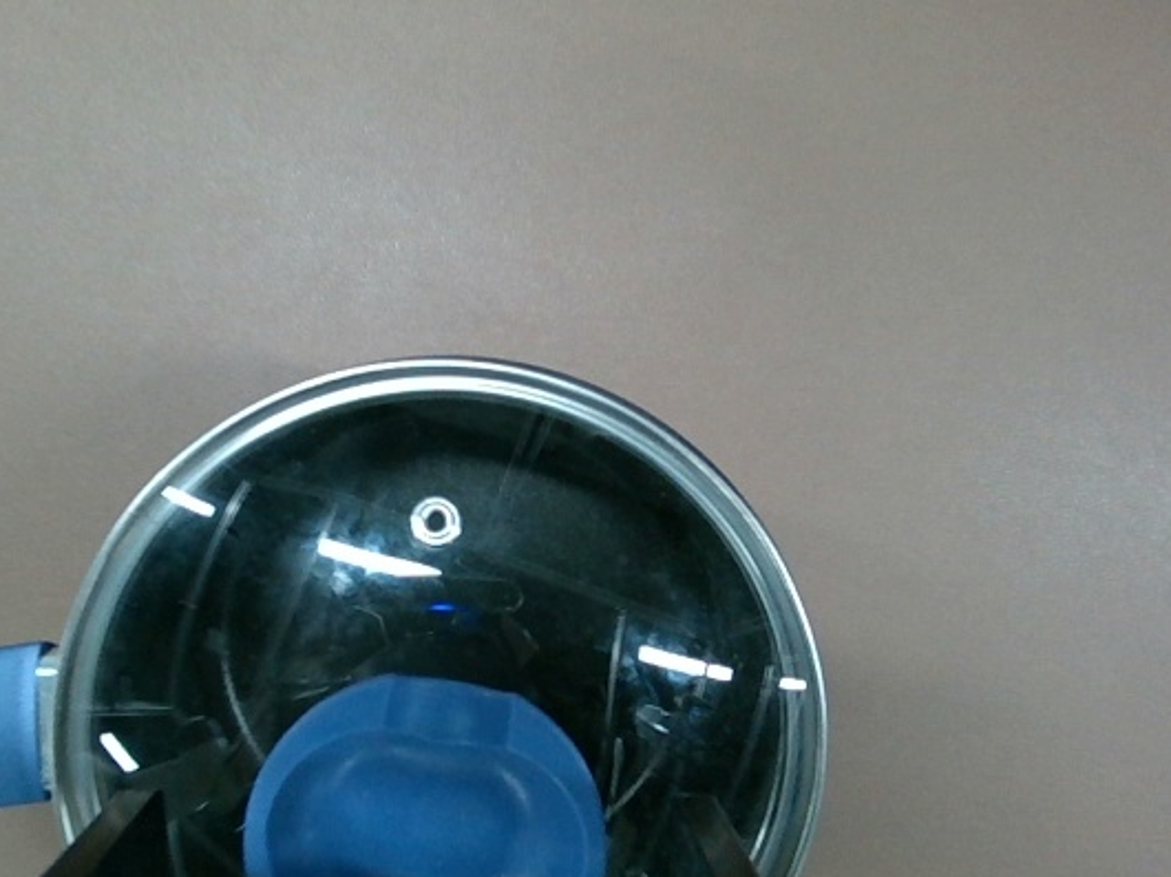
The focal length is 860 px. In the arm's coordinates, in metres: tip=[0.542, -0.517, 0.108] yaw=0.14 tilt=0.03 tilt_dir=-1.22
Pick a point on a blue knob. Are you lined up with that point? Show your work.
Blue knob: pixel (425, 838)
Going straight down, the gripper lands at: (421, 810)
Offset right in the image ~ 0.002 m
Offset up in the image ~ 0.006 m, after correcting for the viewing angle (in raw pixels, the point is below the landing spot)
Image right, in the arm's axes = (cos(yaw), sin(yaw)) = (cos(0.14), sin(0.14)) = (0.990, 0.140)
Image up, in the arm's axes = (-sin(yaw), cos(yaw)) = (-0.140, 0.990)
Move = offset right * image right + offset up * image up = 0.002 * (0.990, 0.140) + 0.006 * (-0.140, 0.990) = (0.001, 0.006) m
Goal = tip + move = (0.542, -0.517) + (0.001, 0.006) = (0.543, -0.511) m
Distance to move = sqrt(0.001**2 + 0.006**2) = 0.006 m
Lined up (within 0.02 m)? 0.006 < 0.02, so yes
